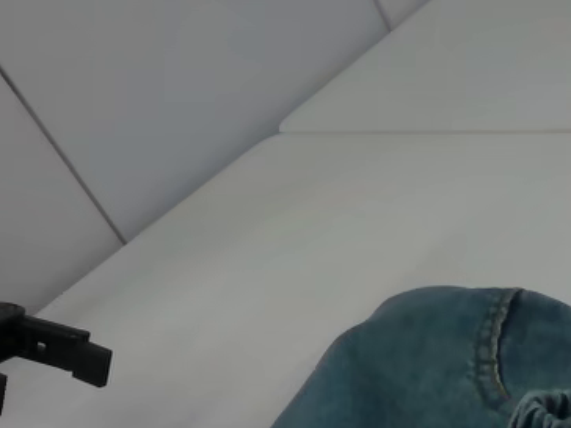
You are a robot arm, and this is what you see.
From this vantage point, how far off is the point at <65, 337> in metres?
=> 0.492
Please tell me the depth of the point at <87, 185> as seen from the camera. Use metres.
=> 0.939
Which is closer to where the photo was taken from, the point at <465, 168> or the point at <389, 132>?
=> point at <465, 168>
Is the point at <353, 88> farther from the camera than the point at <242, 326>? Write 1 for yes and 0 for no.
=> 1
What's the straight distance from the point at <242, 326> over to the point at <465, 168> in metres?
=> 0.199
